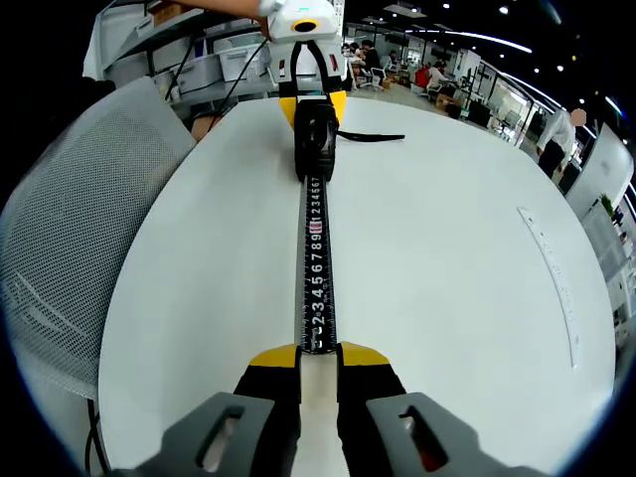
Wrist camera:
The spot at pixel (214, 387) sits 4 inches from the camera.
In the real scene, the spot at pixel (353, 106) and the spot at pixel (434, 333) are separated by 20 inches, point to point.
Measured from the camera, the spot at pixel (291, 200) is 8 inches away.
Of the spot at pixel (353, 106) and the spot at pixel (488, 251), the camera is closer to the spot at pixel (488, 251).
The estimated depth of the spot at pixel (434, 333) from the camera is 5 inches.
